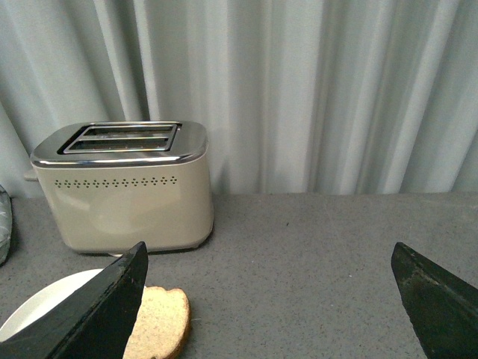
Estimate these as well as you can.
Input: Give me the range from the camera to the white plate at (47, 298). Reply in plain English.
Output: 0.410 metres from the camera.
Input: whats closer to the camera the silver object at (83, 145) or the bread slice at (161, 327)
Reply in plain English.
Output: The bread slice, by the look of it.
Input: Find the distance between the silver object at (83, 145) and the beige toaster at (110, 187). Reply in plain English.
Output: Around 0.087 metres, point to point.
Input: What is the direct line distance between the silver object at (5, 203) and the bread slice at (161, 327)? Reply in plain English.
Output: Close to 0.461 metres.
